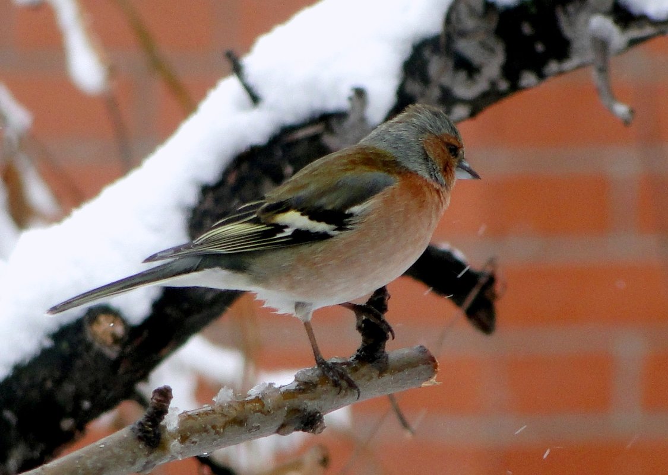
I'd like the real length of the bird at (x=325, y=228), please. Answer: Physically, the bird at (x=325, y=228) is about 14.4 centimeters in length.
